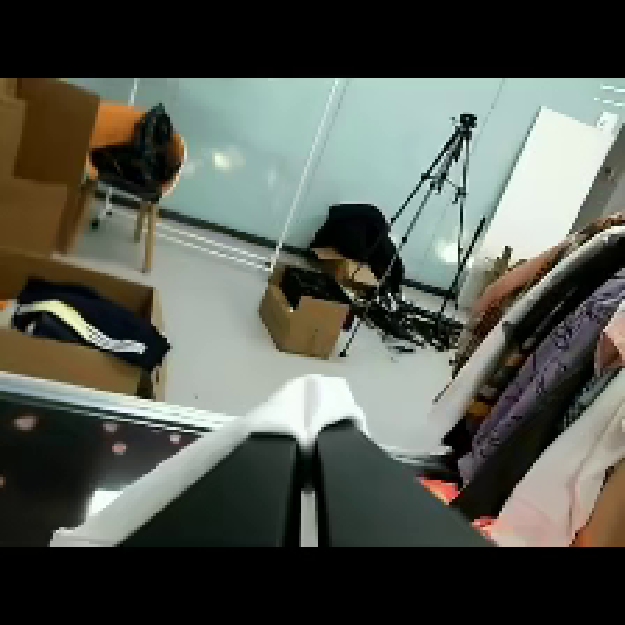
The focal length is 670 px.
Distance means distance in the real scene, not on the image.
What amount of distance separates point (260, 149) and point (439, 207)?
30.72 inches

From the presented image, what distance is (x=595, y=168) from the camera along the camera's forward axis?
2769mm

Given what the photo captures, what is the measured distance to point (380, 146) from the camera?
2.688 meters

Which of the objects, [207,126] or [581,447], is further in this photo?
[207,126]

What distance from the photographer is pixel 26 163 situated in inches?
81.86

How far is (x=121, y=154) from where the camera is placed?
225.6cm

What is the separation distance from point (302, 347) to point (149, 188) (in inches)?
29.89

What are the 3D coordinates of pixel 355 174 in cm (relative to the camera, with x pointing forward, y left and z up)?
(272.1, -26.1, 60.5)

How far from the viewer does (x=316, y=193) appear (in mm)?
2740

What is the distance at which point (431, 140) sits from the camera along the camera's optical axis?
269.5 centimetres

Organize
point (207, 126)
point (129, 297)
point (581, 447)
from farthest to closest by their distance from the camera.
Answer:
point (207, 126) → point (129, 297) → point (581, 447)

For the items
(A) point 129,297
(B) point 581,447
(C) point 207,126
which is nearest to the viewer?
(B) point 581,447

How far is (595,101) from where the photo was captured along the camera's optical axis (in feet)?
8.777

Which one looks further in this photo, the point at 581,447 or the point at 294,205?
the point at 294,205

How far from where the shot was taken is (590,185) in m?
2.794

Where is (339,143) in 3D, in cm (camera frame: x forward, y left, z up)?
(267.6, -19.0, 71.8)

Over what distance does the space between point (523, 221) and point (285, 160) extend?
3.392 feet

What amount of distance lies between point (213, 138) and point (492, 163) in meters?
1.134

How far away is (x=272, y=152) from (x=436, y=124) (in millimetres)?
665

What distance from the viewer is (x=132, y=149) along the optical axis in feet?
7.359

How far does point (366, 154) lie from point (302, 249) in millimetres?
467

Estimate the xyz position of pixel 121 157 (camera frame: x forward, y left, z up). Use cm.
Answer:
(225.9, 57.3, 55.9)

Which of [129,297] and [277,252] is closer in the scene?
[129,297]
